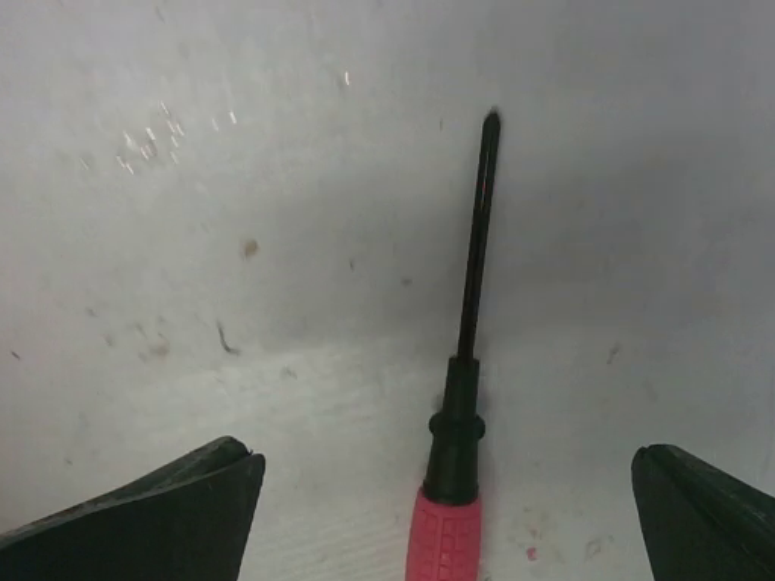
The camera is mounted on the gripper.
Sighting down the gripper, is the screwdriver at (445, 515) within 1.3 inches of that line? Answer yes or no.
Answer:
No
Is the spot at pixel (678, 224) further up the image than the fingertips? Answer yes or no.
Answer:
Yes.
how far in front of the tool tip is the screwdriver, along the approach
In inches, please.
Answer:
Approximately 0.3 inches.
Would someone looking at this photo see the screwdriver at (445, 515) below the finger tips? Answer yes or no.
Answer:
Yes.
